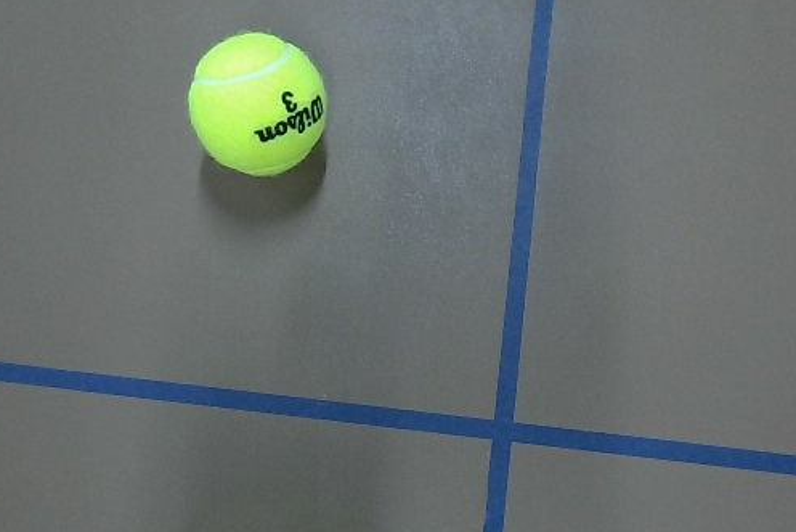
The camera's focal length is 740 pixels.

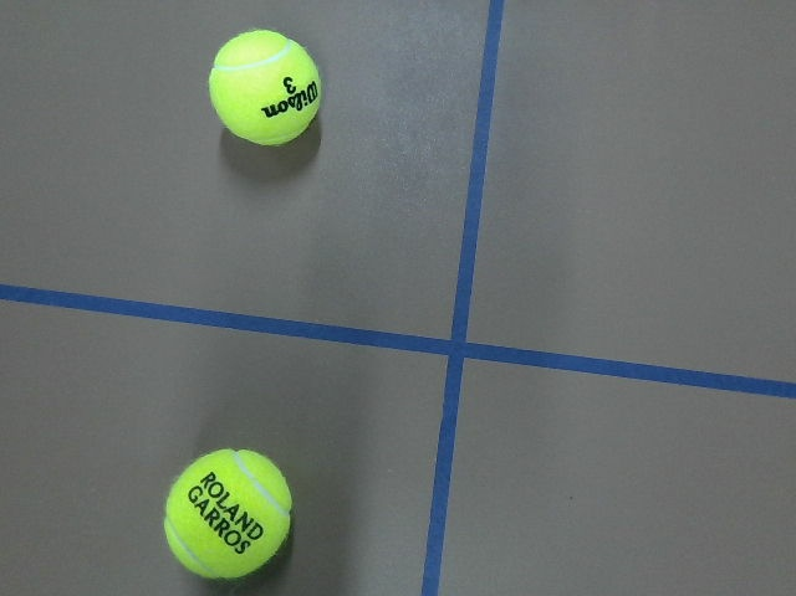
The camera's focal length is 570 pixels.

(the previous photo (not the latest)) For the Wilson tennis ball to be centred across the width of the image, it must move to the right.
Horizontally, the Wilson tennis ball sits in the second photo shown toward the left.
